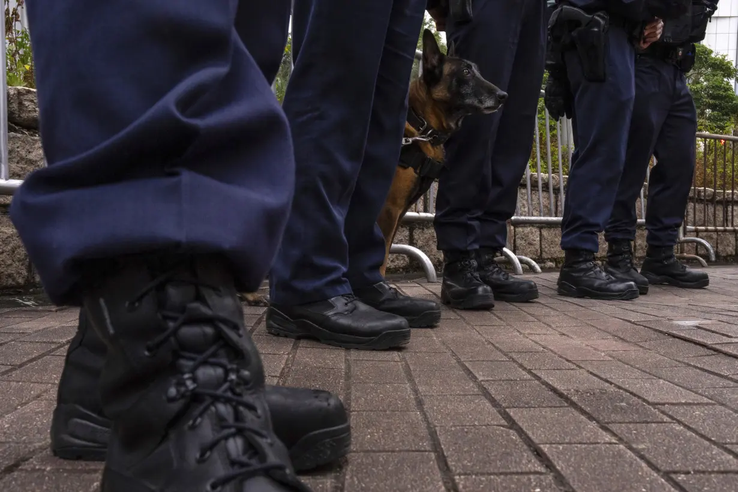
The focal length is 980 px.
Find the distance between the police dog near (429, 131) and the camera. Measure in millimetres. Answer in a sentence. The police dog near (429, 131) appears at a camera distance of 2232 millimetres.
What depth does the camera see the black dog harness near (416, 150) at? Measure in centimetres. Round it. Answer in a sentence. In this image, the depth of the black dog harness near (416, 150) is roughly 220 centimetres.
